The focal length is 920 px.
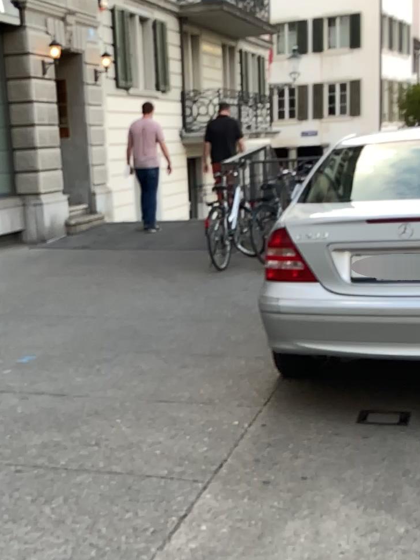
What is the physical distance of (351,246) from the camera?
451cm

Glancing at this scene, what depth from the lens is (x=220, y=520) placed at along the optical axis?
345 centimetres

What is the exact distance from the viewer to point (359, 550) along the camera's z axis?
3162 mm

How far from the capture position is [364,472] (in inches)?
155

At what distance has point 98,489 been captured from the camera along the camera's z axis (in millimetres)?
3762
